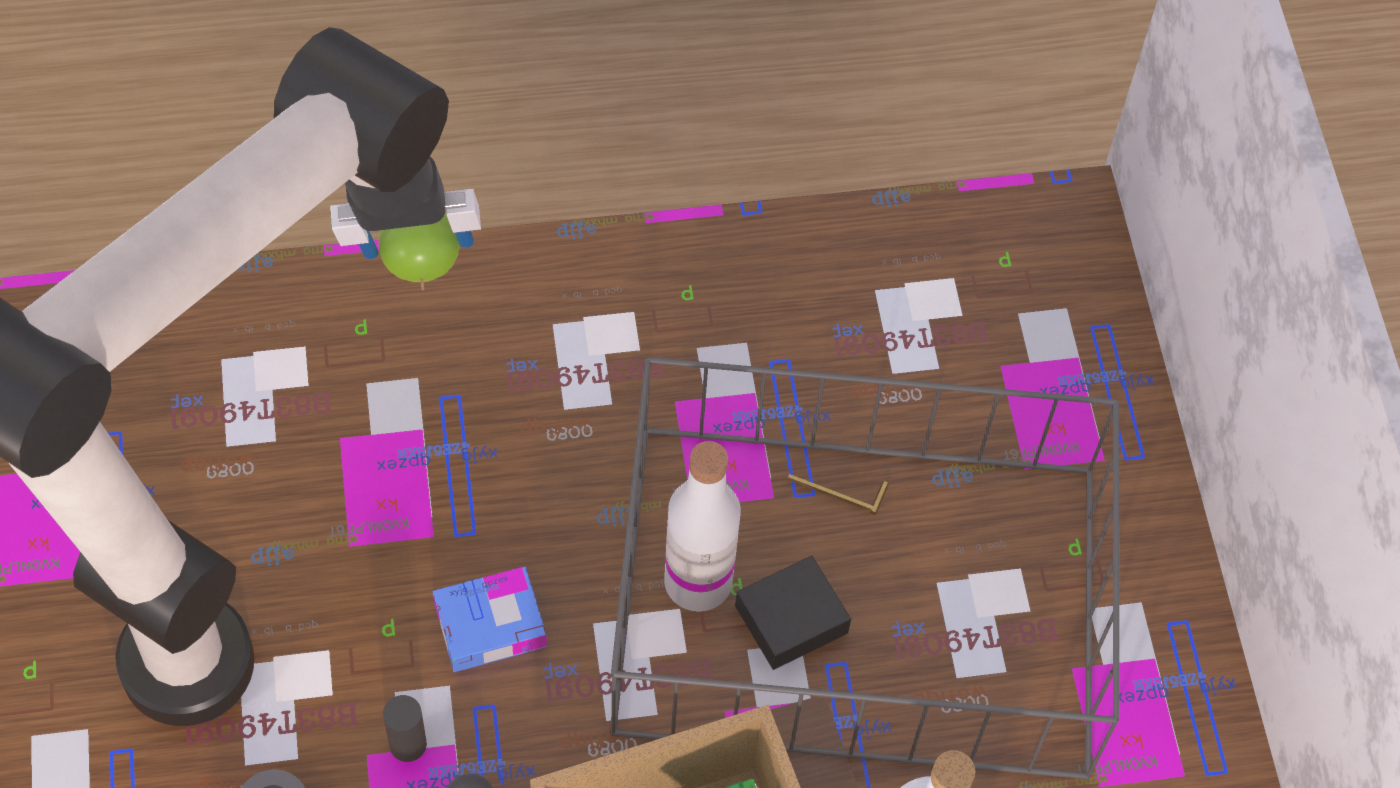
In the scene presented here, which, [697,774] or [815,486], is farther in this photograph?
[815,486]

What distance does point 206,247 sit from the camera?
64.52 inches

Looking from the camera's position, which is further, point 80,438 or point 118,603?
point 118,603

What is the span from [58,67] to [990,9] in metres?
1.290

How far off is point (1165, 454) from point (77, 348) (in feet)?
3.463

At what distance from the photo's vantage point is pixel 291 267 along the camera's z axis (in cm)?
228.6

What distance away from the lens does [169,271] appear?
1619mm

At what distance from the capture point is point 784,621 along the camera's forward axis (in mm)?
2093

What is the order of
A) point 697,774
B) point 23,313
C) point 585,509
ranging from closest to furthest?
point 23,313
point 697,774
point 585,509

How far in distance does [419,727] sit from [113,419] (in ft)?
1.429

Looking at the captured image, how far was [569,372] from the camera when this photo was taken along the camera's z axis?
2242 millimetres

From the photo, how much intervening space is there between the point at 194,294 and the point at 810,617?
68.0 centimetres

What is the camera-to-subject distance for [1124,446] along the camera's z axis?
222.6 cm

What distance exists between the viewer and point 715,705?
82.20 inches

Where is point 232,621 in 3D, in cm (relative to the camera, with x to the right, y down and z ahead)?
(-39.6, 19.3, 207.1)

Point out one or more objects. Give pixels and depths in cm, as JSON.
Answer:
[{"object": "box", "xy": [792, 612], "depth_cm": 209.7}, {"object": "cylinder", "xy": [405, 728], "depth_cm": 199.2}]

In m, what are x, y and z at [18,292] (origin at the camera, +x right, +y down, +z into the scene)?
(-0.631, -0.094, 2.262)

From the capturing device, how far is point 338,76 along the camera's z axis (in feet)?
5.669
